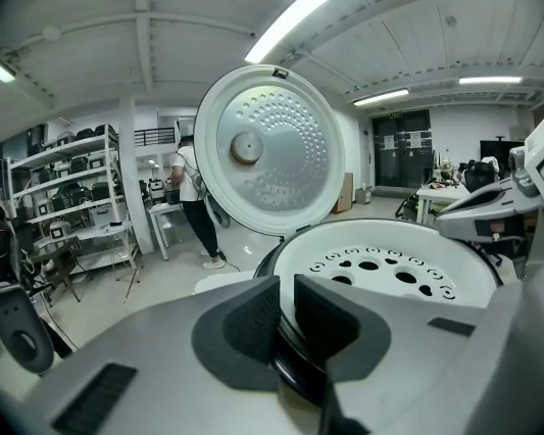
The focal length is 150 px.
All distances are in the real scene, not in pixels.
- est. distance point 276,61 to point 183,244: 3.5 metres.
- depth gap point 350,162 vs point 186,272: 1.6 metres.
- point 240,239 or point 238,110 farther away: Point 240,239.
